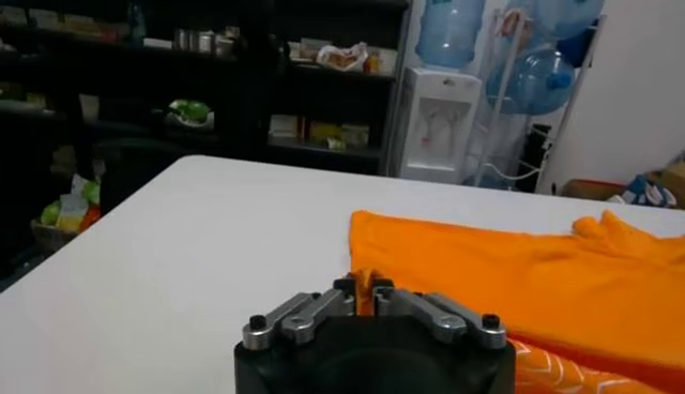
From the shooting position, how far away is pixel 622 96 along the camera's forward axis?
6.374ft

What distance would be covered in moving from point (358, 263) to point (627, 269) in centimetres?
33.6

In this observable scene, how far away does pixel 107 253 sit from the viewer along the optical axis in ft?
1.146

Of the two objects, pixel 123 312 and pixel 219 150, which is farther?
pixel 219 150

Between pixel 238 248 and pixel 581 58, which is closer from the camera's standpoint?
pixel 238 248

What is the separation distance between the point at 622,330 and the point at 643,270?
0.497 ft

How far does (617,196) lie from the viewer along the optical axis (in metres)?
1.963

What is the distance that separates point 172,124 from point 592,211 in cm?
170.7

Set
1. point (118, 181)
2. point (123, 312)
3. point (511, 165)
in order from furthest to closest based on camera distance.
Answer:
point (511, 165)
point (118, 181)
point (123, 312)

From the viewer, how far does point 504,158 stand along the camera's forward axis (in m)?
2.067

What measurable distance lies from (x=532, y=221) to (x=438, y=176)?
3.957 feet

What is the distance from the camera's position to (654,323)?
13.32 inches

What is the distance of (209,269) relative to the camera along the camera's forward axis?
34.5cm

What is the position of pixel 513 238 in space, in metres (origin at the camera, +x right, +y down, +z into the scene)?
(0.218, 0.049, 0.455)

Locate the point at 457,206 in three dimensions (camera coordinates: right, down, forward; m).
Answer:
(0.172, 0.009, 0.541)

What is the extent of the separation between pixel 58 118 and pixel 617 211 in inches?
84.90

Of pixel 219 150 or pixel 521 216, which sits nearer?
pixel 521 216

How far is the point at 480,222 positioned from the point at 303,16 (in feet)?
5.152

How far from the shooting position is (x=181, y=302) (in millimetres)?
302

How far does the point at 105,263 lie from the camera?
334 mm

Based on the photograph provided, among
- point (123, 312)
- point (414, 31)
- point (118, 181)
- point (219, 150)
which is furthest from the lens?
point (414, 31)

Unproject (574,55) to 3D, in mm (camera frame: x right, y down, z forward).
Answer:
(1001, -635, 1525)

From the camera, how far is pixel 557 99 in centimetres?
144.8
